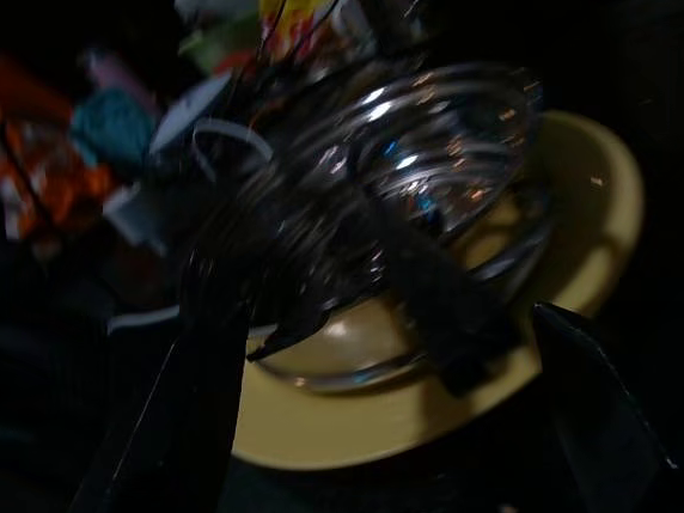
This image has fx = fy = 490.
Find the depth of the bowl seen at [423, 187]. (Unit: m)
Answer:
0.215 m.
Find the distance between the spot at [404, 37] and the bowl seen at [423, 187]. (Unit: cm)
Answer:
21.0 cm.
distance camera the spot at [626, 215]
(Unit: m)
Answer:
0.160 m.
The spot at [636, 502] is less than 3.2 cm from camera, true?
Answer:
No.
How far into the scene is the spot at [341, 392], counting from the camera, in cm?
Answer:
16.7 cm.
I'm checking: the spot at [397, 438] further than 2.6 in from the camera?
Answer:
Yes.
